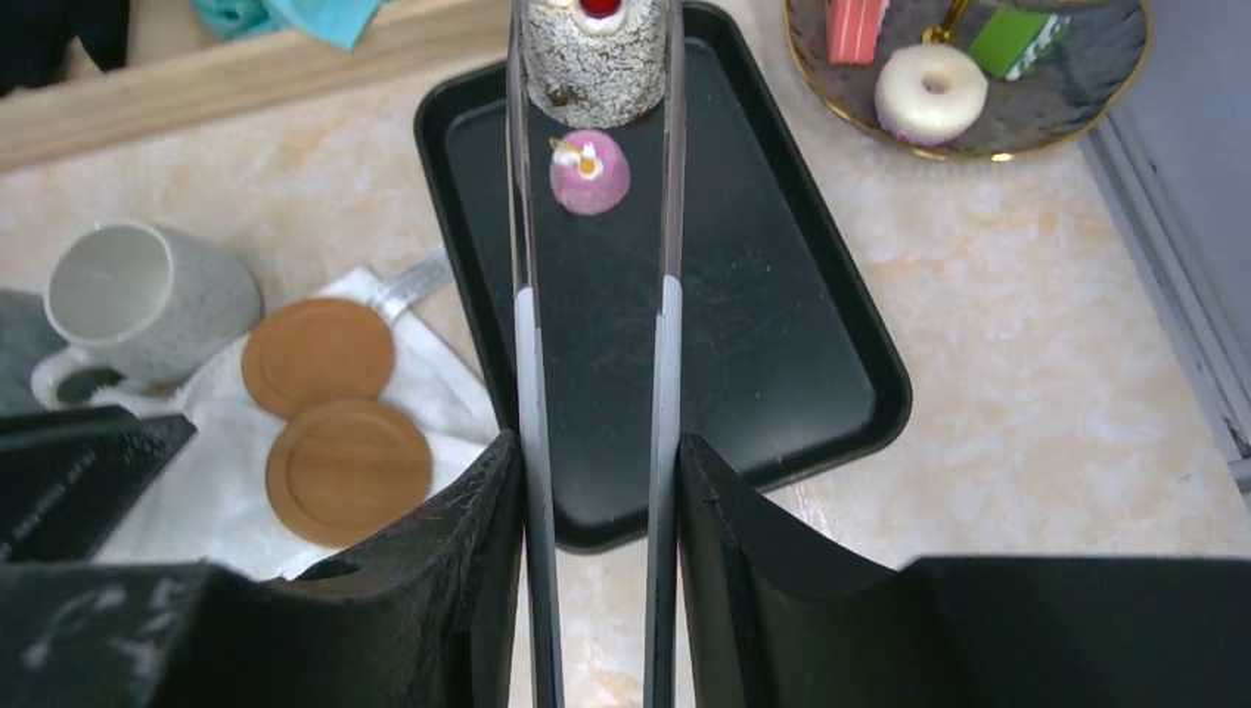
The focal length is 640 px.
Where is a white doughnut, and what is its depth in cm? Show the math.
Pixel: (931, 81)
Edge pixels: (875, 95), (986, 95)
Apparent size = 986 - 875 = 111 px
Physical size ≈ 6.8 cm
Depth = focal length × physical size / apparent size = 640 × 6.8 / 111 = 39.2 cm
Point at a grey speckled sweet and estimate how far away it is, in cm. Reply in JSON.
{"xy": [618, 62], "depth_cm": 16.8}
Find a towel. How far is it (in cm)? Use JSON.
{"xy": [201, 515], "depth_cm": 33.6}
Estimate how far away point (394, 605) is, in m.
0.052
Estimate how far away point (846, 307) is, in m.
0.407
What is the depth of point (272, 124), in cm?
48.4
